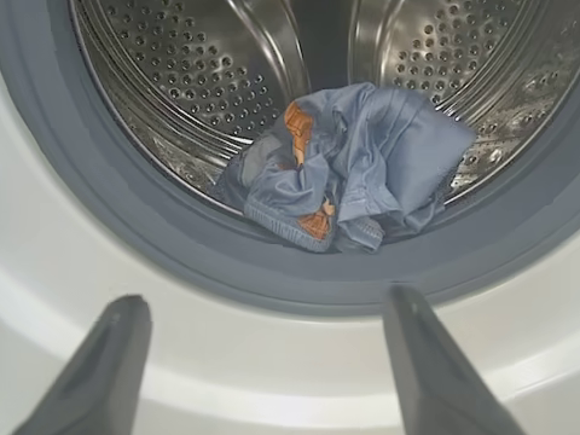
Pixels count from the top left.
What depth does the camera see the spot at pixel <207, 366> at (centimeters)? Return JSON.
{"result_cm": 37.9}
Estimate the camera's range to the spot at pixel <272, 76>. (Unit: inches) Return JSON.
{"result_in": 25.4}
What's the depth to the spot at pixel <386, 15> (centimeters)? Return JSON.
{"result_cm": 61.9}
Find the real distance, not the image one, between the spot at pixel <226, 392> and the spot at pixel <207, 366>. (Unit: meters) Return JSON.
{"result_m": 0.023}
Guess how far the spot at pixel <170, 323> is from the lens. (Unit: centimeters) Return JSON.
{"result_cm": 36.2}
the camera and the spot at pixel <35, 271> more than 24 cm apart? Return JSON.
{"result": true}
